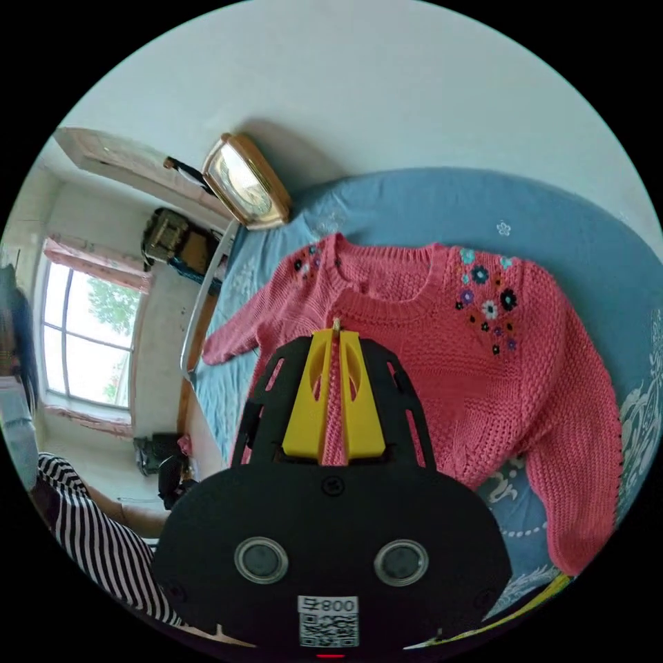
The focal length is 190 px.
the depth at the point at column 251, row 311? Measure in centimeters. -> 54.5 centimeters
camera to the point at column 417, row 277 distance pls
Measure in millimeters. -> 269 millimeters
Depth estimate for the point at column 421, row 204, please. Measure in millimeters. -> 283 millimeters
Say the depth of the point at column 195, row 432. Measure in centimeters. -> 243.0 centimeters
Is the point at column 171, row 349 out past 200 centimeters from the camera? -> Yes
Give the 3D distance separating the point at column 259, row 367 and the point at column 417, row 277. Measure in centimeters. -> 38.7 centimeters
